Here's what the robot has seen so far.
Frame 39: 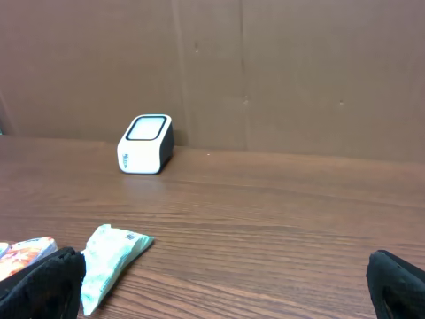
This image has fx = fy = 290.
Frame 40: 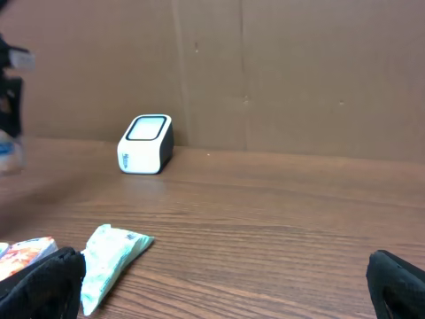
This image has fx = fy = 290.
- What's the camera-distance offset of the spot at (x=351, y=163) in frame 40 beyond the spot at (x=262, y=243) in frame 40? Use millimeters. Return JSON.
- {"result_mm": 181}
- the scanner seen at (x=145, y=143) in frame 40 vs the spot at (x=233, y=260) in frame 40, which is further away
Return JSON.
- {"result": "scanner seen at (x=145, y=143) in frame 40"}
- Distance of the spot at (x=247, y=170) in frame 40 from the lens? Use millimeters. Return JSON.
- {"result_mm": 569}
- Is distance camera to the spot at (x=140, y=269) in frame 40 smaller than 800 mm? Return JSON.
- {"result": true}
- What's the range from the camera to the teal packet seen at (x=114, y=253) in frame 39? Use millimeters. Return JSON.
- {"result_mm": 343}
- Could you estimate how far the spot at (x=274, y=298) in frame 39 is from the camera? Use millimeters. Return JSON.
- {"result_mm": 297}
